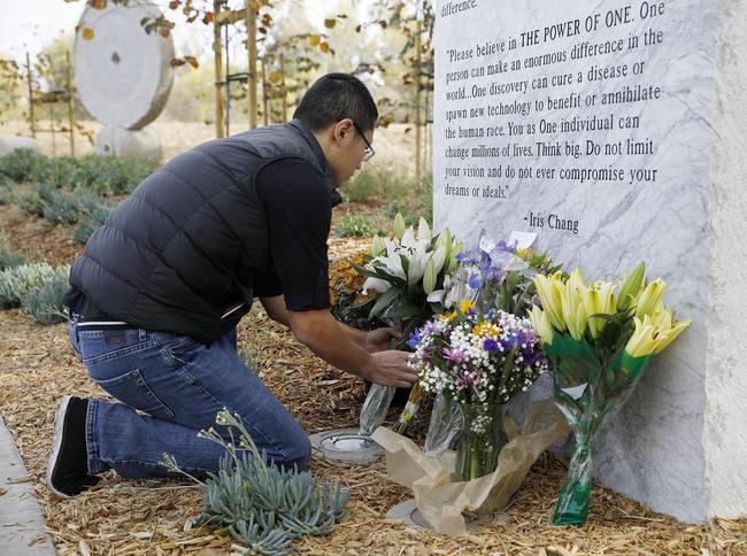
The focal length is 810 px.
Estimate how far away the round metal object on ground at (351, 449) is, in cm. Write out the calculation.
Edges: (312, 449), (383, 449)
Physical size ~ 30.3 cm
Size in pixels = 383 - 312 = 71 px
Depth = focal length * physical size / size in pixels = 810 * 30.3 / 71 = 345.7 cm
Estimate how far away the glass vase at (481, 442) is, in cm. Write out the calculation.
Edges: (482, 405), (480, 477)
Physical size ~ 25.0 cm
Size in pixels = sqrt((482 - 480)**2 + (477 - 405)**2) = 72 px
Depth = focal length * physical size / size in pixels = 810 * 25.0 / 72 = 281.2 cm
